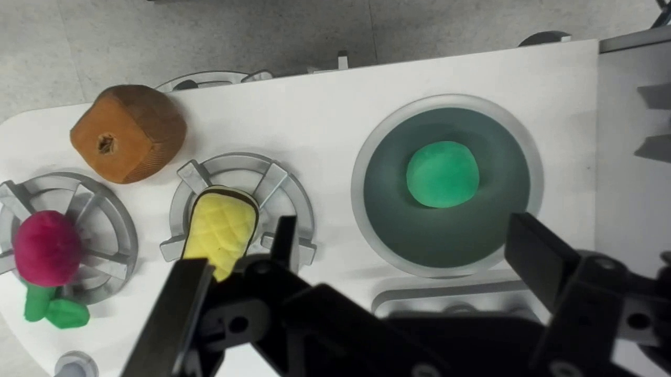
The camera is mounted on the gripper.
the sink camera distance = 360 mm
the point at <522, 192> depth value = 344 mm
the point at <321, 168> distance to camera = 356 mm
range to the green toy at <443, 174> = 347 mm
